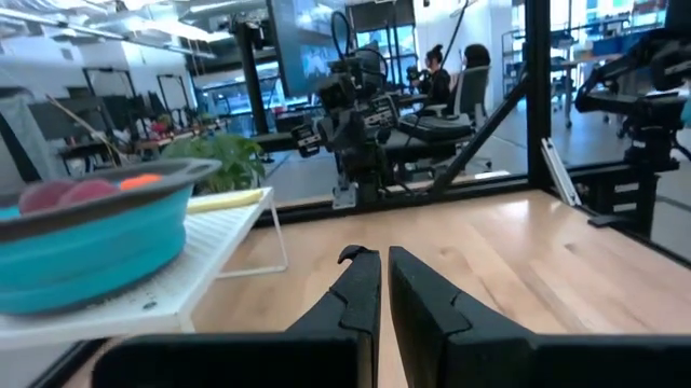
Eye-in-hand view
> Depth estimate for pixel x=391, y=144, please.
Around 113.2 cm.
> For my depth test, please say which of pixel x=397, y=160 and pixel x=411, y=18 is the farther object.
Pixel x=411, y=18.
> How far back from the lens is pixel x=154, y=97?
Around 451.2 cm.
